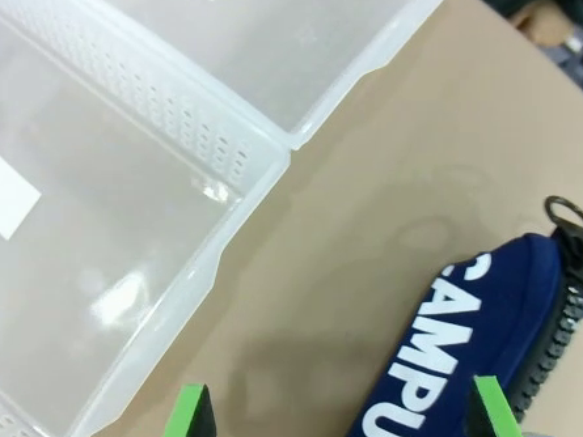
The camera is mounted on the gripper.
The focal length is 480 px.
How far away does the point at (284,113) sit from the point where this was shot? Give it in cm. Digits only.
29.8

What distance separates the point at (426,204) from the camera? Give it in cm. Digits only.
30.3

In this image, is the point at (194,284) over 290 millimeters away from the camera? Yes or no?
no

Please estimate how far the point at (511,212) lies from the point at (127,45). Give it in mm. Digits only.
269

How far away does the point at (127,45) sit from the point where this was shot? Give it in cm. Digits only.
22.1

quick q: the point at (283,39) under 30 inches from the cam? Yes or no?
yes

